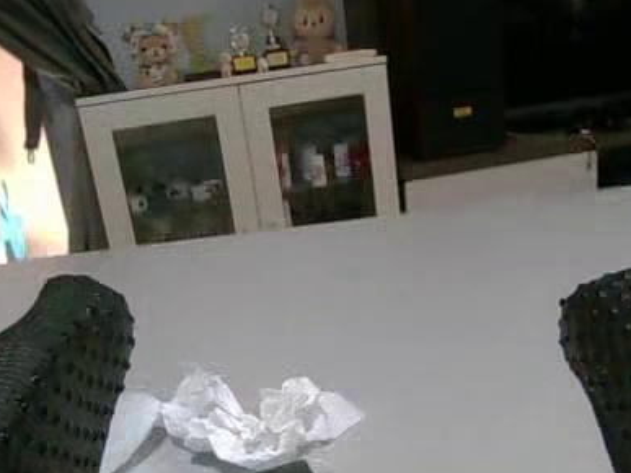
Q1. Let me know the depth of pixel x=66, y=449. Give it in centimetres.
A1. 7.2 cm.

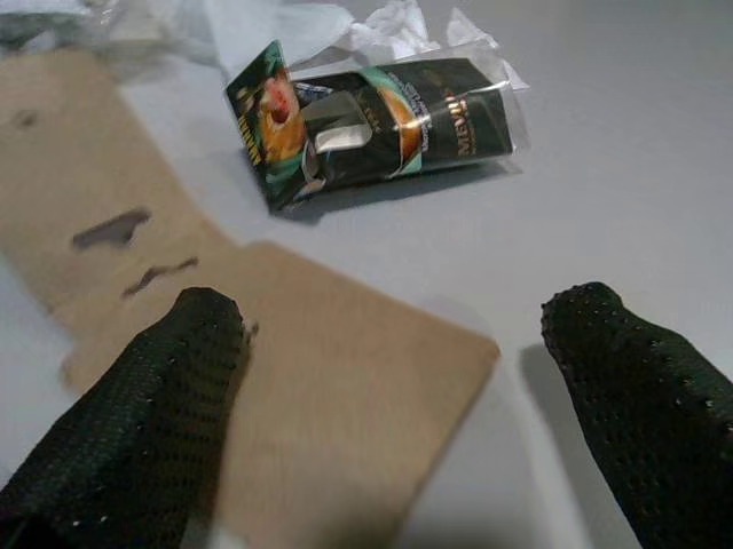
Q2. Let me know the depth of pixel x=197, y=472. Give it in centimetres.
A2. 7.7 cm.

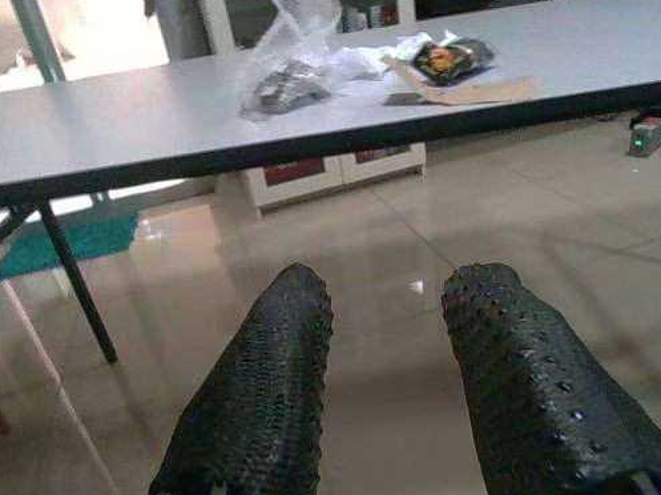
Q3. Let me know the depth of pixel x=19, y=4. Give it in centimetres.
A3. 164.6 cm.

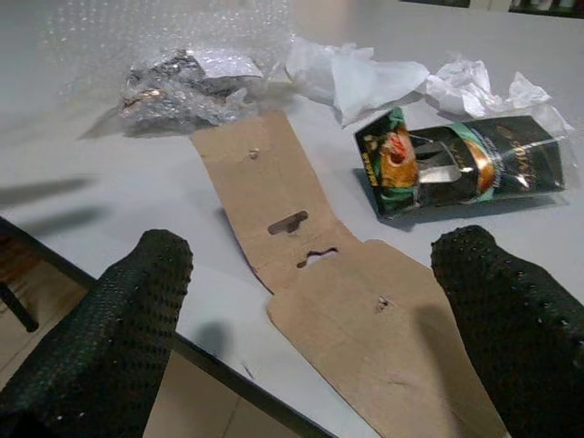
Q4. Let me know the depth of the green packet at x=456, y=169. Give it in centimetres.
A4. 16.6 cm.

